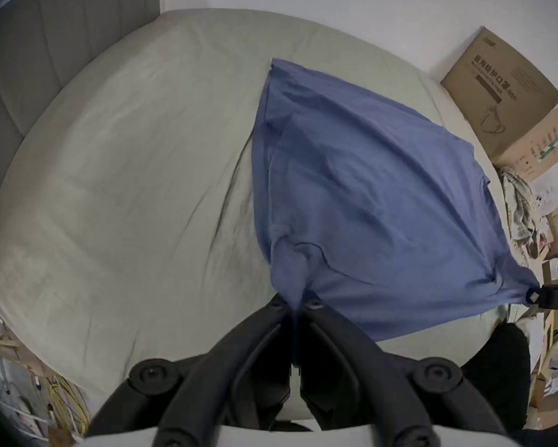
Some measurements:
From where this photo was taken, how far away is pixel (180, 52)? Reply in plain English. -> From the lens, pixel (180, 52) is about 31.7 centimeters away.
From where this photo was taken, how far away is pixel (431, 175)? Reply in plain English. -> From the lens, pixel (431, 175) is about 28.9 centimeters away.
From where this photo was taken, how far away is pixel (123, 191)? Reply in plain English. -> From the lens, pixel (123, 191) is about 19.7 centimeters away.
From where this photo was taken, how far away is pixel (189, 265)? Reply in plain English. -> From the lens, pixel (189, 265) is about 18.9 centimeters away.
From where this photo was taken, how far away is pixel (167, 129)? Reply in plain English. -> From the lens, pixel (167, 129) is about 23.7 centimeters away.
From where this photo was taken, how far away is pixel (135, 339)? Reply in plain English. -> From the lens, pixel (135, 339) is about 15.0 centimeters away.
